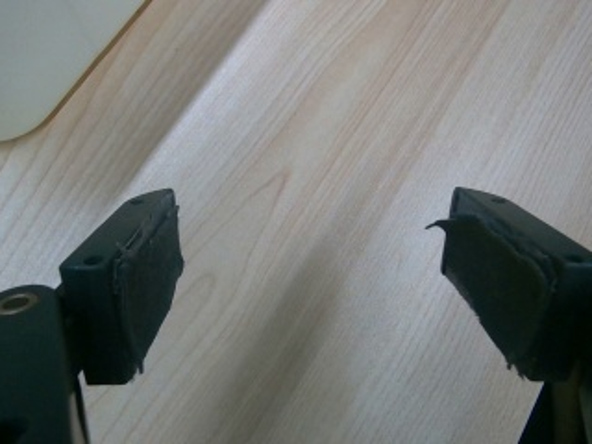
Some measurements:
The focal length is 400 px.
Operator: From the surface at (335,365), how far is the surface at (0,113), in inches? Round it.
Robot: ~6 in.
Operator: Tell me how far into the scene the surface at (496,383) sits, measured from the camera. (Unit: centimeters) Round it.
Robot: ~15 cm.
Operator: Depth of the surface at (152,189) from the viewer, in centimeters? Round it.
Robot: ~16 cm.
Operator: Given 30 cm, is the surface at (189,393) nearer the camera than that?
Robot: Yes.
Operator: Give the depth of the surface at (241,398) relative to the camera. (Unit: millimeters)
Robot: ~142 mm.
